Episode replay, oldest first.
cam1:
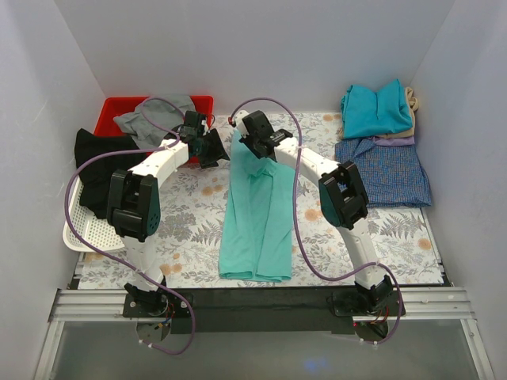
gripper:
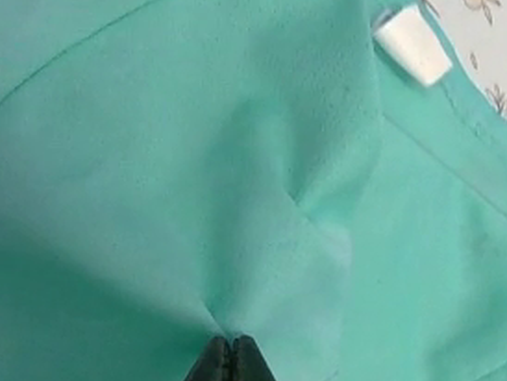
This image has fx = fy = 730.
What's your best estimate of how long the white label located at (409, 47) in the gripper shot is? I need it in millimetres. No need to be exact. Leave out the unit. 27
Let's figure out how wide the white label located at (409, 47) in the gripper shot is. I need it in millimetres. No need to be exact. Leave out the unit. 17
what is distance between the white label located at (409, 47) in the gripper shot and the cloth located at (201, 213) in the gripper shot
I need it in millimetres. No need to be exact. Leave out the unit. 115
